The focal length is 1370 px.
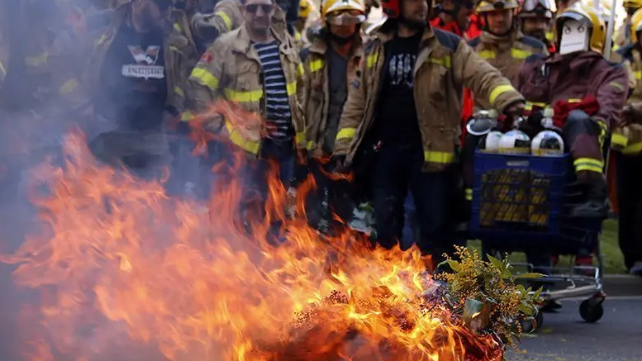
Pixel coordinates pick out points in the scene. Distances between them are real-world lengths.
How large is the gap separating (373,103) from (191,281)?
3.52 metres

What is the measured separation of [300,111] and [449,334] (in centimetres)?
462

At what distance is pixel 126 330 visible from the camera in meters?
5.38

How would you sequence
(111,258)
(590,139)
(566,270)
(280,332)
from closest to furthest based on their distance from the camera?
(280,332) → (111,258) → (590,139) → (566,270)

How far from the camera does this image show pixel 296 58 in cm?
884

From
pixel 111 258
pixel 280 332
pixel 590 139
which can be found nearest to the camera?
pixel 280 332

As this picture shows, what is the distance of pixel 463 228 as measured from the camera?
28.3 ft

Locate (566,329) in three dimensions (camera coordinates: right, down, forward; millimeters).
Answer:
(1520, 921, 8493)

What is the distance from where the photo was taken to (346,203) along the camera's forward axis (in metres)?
8.92

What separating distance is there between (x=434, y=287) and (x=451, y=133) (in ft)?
12.3

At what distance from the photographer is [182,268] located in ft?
16.9

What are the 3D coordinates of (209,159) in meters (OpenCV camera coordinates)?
(-0.67, -0.13, 8.23)

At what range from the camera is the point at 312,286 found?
15.8 ft

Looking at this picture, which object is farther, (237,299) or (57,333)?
(57,333)

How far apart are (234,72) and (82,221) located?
302 cm

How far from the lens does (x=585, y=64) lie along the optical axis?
8917 mm

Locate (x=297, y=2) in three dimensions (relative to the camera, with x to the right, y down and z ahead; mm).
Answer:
(-182, -1401, 10752)

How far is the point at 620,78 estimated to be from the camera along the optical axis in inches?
346

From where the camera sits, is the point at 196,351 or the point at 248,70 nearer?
the point at 196,351

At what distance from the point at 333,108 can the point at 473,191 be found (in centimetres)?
151

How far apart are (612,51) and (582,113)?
389 cm

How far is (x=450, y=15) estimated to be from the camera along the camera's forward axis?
10748mm
